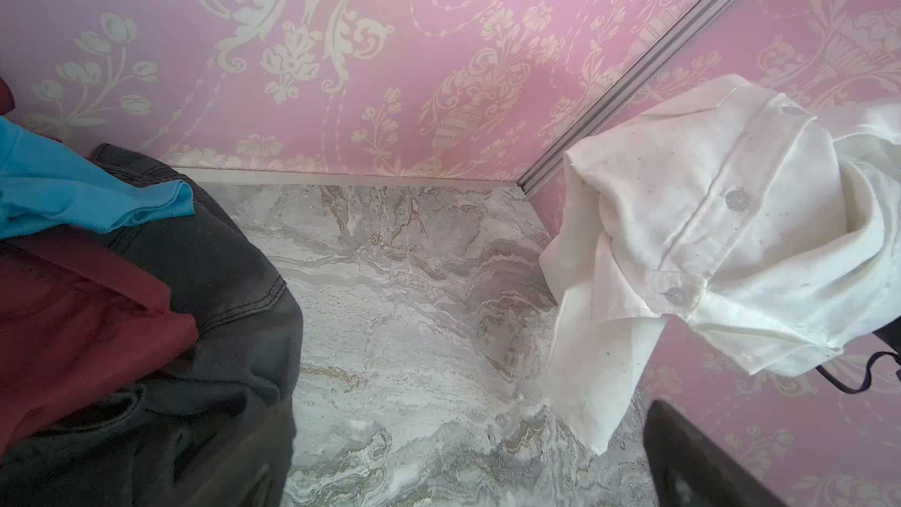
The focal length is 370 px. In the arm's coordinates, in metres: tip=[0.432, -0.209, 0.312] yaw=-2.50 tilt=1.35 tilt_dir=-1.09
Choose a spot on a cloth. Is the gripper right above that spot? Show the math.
Cloth: at (707, 187)
Spot straight below the gripper: below the picture
Gap right in the picture ~ 0.173 m
Gap up in the picture ~ 0.163 m
Picture right, in the arm's axes = (cos(yaw), sin(yaw)) = (cos(-2.50), sin(-2.50)) = (-0.801, -0.598)
Picture up, in the arm's axes = (-sin(yaw), cos(yaw)) = (0.598, -0.801)
Move = gap right * picture right + gap up * picture up = 0.173 * (-0.801, -0.598) + 0.163 * (0.598, -0.801) = (-0.041, -0.234) m
Target = tip + move = (0.432, -0.209) + (-0.041, -0.234) = (0.391, -0.443) m
Length of the move = sqrt((-0.041)**2 + (-0.234)**2) = 0.238 m
Lined up (within 0.02 m)? 0.238 >= 0.02, so no
